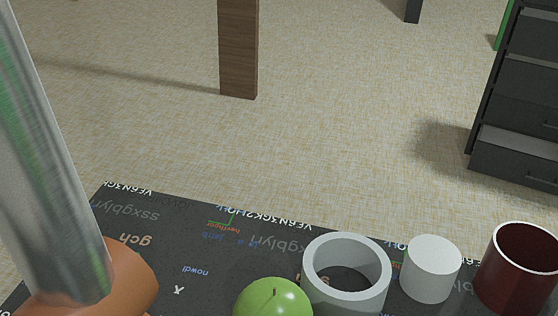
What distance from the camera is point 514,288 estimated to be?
0.53 m

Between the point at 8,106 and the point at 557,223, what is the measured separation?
1.73 meters

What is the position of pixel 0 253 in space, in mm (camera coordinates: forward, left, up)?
(1441, 796, -271)

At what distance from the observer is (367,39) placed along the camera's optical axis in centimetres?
270.4

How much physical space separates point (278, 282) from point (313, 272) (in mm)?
55

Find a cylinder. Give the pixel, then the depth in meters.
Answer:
(430, 268), 0.546 meters

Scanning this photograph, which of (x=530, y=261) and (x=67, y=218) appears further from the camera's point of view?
(x=530, y=261)

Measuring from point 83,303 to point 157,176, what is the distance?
53.97 inches

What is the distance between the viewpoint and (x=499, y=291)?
1.798 feet

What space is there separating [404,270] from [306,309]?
0.490 feet

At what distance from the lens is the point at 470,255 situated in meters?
1.51

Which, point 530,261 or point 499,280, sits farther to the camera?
point 530,261

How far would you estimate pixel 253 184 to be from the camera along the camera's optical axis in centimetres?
172.5

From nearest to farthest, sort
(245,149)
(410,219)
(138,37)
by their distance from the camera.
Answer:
1. (410,219)
2. (245,149)
3. (138,37)

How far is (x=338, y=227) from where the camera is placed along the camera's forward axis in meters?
1.58

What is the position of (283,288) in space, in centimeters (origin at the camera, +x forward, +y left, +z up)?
(49.0, -0.4, -12.6)

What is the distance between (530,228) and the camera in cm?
57.2

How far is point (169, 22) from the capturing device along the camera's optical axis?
277.7cm
